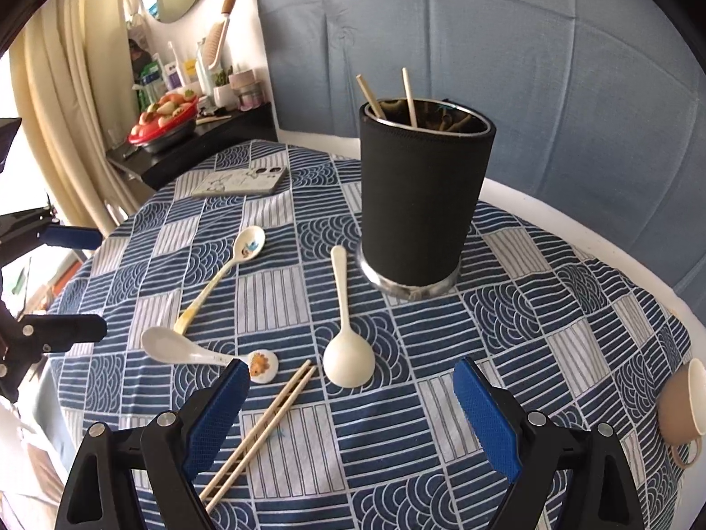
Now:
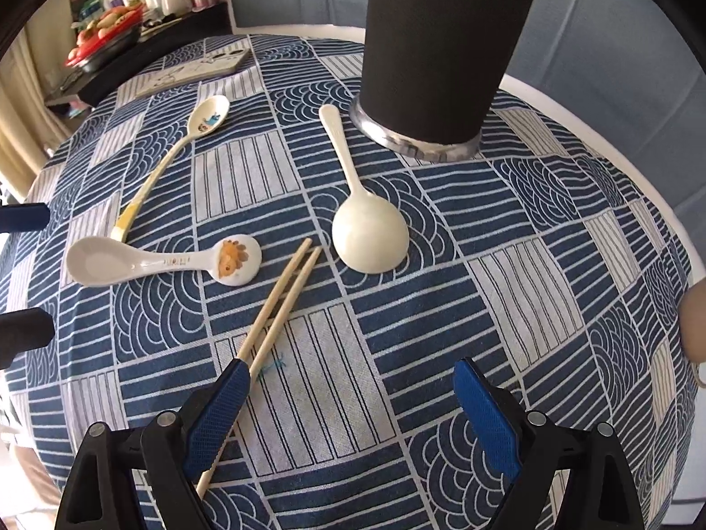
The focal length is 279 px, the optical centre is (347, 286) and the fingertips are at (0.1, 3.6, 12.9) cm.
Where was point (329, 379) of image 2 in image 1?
[309, 448]
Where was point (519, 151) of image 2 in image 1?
[494, 278]
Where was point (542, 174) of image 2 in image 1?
[512, 298]
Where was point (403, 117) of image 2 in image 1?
[388, 267]
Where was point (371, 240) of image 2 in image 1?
[348, 366]
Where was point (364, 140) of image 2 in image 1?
[360, 281]
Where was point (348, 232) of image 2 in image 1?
[334, 358]
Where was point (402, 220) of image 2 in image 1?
[372, 353]
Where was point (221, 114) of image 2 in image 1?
[259, 244]
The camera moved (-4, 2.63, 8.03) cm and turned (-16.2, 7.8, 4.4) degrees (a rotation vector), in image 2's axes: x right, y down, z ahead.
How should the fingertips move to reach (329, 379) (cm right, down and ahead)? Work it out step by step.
Match in image 1: (309, 448)
Lens distortion: large, but it mostly cancels out here
Corrected for the turn = (309, 448) rotated by (16.2, -7.8, -4.4) degrees = (284, 361)
Shift in x = 284 - 329 = -45 px
Pixels from centre = 284 - 347 = -63 px
Depth = (focal length · move right - pixels from centre · move ahead) / shift = (279 · (-4) - (-63) · 8.03) / (-45) = (-1116 - (-505.89)) / (-45) = -610.11 / (-45) = 13.6 cm
Right of the camera ≈ -0.9 cm
Down from the camera ≈ 4.7 cm
From the fingertips = (right, down, depth) - fingertips = (-0.9, 4.7, 13.6) - (0.1, 3.6, 12.9) = (-1.0, 1.1, 0.7) cm
Is that point where the fingertips would close? maybe
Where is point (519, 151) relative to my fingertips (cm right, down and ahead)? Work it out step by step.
Match in image 1: (494, 278)
Lens distortion: too large to triangulate
Depth ≈ 19.9 cm
Right of the camera ≈ 15.9 cm
Down from the camera ≈ -12.5 cm
From the fingertips = (right, down, depth) - fingertips = (15.9, -12.5, 19.9) - (0.1, 3.6, 12.9) = (15.8, -16.1, 7.0) cm
Is that point where the fingertips would close? no
